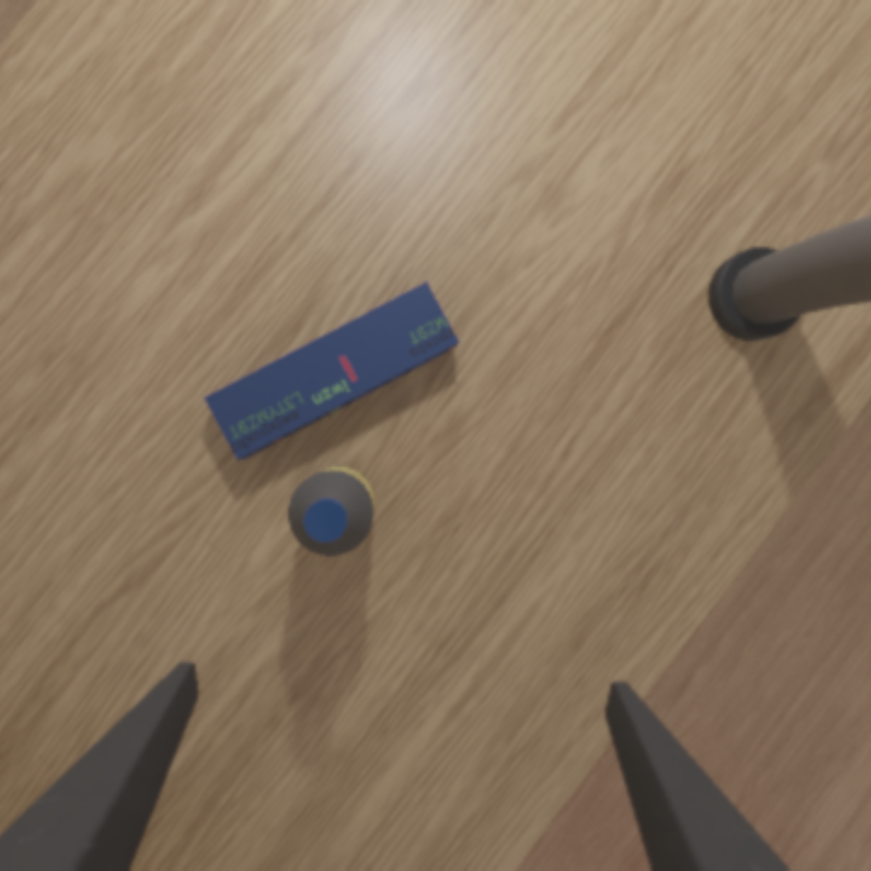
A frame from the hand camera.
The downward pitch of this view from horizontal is 85°.
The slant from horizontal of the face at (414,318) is 0°.
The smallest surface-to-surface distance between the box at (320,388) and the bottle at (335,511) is 4.4 cm.
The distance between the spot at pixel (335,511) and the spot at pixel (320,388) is 15.3 cm.
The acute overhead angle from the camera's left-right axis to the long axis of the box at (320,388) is 28°.
